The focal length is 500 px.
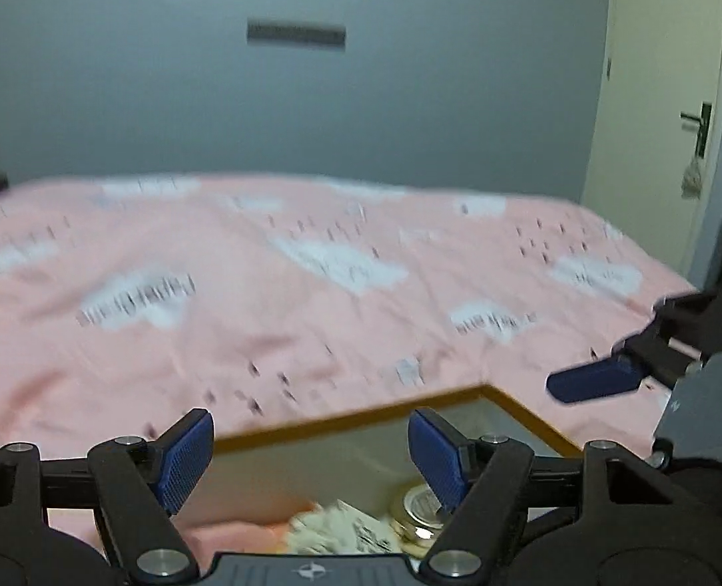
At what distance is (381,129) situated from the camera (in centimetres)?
218.6

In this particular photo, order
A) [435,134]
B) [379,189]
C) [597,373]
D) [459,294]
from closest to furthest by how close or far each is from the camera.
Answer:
[597,373], [459,294], [379,189], [435,134]

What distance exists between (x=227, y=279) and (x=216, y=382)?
0.209m

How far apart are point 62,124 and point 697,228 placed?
2.844 meters

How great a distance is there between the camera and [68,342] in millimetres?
541

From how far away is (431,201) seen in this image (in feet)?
4.278

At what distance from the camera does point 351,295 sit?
28.64 inches

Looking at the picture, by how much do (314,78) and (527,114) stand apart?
1.120 m

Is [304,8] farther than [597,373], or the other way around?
[304,8]

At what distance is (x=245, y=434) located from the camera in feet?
1.052

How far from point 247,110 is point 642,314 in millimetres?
1740

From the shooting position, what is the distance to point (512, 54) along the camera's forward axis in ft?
7.206

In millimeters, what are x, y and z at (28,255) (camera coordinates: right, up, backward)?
(-550, 66, -694)

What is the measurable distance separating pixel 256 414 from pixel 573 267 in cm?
79.2

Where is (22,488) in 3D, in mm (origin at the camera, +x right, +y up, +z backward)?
(-58, -35, -67)

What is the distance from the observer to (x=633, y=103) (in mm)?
2188

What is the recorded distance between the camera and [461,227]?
115.9 cm

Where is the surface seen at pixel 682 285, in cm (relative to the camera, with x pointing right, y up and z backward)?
(71.9, 2.0, -93.9)

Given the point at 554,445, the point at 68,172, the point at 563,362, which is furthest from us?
the point at 68,172

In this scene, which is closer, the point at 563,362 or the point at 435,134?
the point at 563,362

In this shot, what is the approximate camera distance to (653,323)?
0.186m

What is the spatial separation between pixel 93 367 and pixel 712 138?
2408 mm

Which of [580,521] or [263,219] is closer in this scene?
[580,521]
